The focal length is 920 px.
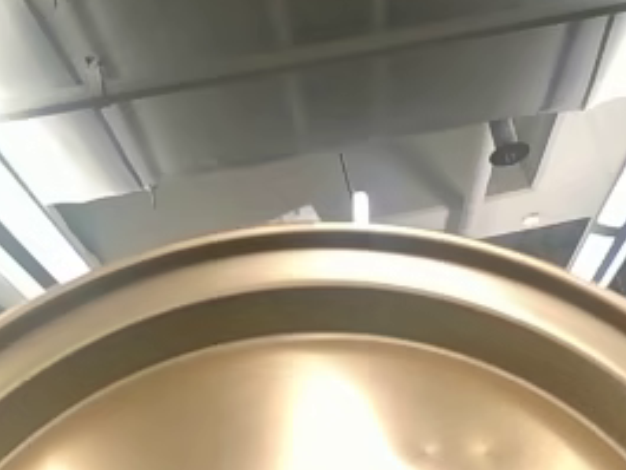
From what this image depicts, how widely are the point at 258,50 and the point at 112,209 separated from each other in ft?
4.080

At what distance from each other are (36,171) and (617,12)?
62.88 inches

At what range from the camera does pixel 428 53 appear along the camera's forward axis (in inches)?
95.30

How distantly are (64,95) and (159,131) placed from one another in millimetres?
300

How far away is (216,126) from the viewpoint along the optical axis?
2.592 meters

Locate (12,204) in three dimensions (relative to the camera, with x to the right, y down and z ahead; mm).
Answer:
(-746, -70, 2382)

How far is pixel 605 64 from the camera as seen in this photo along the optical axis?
2583 millimetres

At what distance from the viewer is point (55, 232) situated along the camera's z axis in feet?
8.454

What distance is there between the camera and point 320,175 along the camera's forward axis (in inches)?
133.94

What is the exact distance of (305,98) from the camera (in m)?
2.540

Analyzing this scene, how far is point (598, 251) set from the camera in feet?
11.864

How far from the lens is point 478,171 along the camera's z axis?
383.8 cm

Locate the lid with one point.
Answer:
[605,461]

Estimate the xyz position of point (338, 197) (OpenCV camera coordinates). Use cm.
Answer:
(10.3, -13.7, 354.6)
